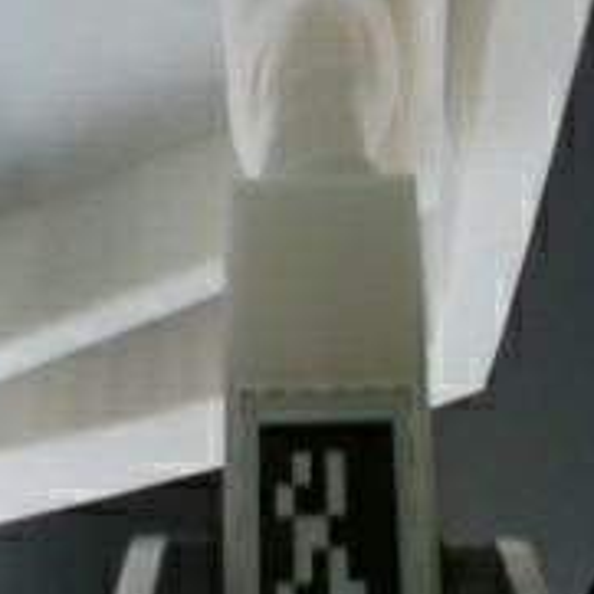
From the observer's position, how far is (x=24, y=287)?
12.9 cm

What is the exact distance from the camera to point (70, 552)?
22.3 cm

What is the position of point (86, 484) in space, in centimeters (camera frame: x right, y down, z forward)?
(-6.1, 3.1, 15.0)

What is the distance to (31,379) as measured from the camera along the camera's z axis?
144 mm

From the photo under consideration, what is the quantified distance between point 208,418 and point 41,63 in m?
0.065

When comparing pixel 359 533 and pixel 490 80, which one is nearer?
pixel 359 533

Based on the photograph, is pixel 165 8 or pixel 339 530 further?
pixel 165 8

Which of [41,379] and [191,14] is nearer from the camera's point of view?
[191,14]

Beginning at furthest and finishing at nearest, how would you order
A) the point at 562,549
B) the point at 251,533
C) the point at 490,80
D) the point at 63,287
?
the point at 562,549
the point at 63,287
the point at 490,80
the point at 251,533

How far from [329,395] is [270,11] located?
0.036m

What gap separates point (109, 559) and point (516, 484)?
0.641 ft

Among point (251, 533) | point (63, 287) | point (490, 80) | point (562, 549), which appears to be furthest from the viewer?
point (562, 549)

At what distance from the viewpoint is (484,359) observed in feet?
0.501

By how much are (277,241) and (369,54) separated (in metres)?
0.026

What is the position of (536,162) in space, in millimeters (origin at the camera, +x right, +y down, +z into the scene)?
(54, -17, 118)

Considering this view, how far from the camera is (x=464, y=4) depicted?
10.5 centimetres

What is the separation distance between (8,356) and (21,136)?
3.0 cm

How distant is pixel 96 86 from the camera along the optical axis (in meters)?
0.122

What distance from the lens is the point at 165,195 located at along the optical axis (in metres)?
0.130

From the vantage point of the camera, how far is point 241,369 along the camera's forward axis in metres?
0.073

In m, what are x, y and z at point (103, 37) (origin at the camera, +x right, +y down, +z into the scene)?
(-0.044, -0.033, 0.117)

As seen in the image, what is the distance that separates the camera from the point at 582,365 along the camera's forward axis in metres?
0.220
